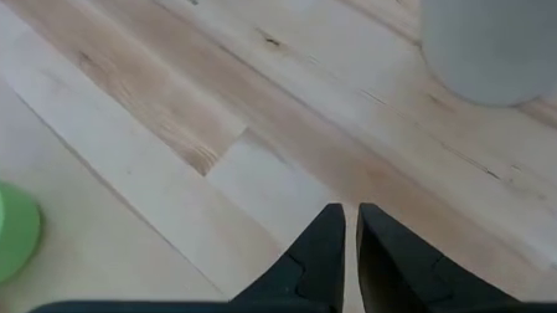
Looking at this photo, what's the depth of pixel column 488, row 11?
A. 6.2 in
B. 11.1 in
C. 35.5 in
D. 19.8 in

A. 6.2 in

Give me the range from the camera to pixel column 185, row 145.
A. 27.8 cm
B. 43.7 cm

A. 27.8 cm

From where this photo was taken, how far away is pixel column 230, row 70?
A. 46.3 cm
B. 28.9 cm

B. 28.9 cm

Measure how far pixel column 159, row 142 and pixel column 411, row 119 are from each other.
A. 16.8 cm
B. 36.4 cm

A. 16.8 cm

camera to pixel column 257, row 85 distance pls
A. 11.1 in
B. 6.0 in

A. 11.1 in

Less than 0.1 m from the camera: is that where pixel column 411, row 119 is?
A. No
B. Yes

A. No

